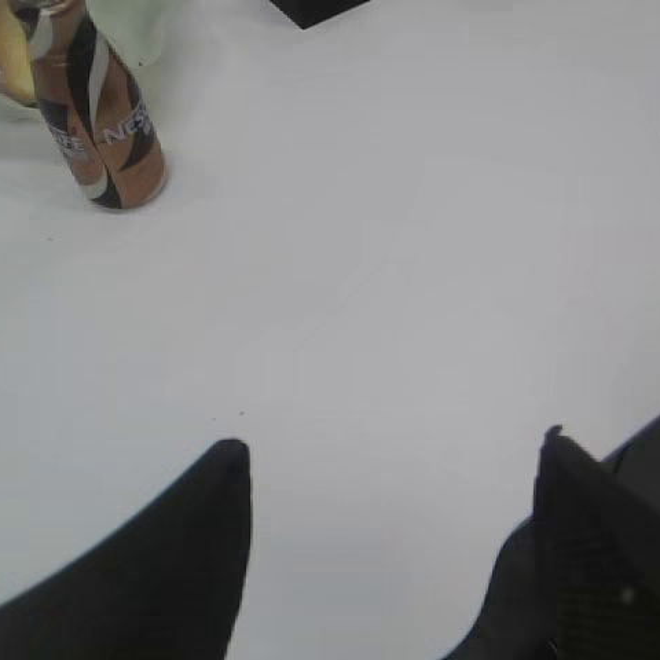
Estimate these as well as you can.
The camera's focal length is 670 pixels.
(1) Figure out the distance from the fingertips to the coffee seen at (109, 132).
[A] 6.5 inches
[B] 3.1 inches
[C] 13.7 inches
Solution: [C] 13.7 inches
